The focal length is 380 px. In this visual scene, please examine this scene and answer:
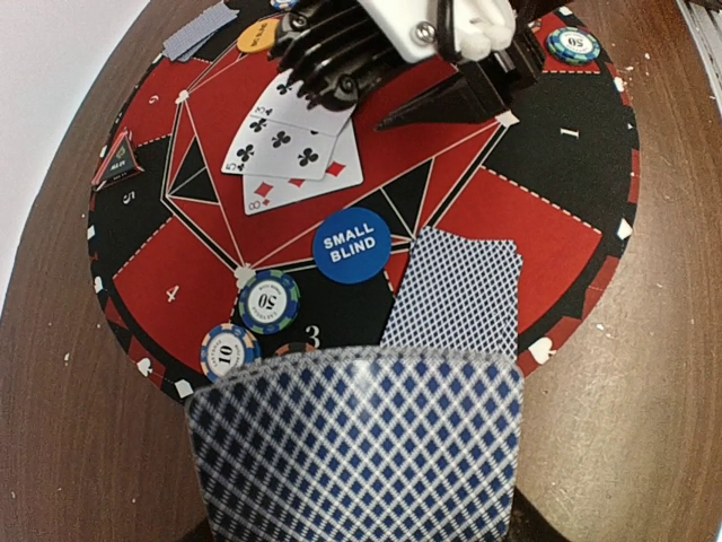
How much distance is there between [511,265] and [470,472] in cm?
16.1

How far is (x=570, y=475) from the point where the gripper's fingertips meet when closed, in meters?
0.149

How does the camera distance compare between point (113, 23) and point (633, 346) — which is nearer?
point (633, 346)

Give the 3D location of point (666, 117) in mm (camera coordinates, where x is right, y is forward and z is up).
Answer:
(226, 212, 126)

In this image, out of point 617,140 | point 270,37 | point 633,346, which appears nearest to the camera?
point 633,346

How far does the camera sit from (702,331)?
175mm

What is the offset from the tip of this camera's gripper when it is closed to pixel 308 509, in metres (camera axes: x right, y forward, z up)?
(-0.013, -0.030, 0.010)

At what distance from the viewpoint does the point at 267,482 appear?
0.202 ft

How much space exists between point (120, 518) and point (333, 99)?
32.7 centimetres

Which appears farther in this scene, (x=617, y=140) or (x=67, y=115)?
(x=67, y=115)

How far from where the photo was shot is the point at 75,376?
0.836ft

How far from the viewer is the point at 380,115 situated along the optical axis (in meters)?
0.251

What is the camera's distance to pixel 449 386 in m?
0.063

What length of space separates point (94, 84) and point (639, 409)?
0.655 m

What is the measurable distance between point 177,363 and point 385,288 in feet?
0.496

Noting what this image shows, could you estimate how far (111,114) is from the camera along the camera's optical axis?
332 mm

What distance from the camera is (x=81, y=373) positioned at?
0.833 ft

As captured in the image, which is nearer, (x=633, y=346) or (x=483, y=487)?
(x=483, y=487)

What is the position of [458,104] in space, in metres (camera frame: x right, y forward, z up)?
(0.040, 0.158, 0.081)

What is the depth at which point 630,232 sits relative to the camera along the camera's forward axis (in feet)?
0.652

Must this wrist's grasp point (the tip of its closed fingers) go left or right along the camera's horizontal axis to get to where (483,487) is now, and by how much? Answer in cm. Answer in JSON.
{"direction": "right", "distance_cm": 2.0}

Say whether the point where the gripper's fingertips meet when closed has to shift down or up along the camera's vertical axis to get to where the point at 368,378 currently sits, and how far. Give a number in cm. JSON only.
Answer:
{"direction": "up", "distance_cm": 3.7}

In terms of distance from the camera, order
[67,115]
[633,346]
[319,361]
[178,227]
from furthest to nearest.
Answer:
1. [67,115]
2. [178,227]
3. [633,346]
4. [319,361]

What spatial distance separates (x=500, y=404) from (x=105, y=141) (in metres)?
0.437

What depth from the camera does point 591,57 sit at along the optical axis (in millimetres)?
223

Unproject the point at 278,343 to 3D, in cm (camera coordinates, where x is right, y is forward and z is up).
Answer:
(-5.6, 22.4, -3.7)

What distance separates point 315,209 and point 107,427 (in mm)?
237
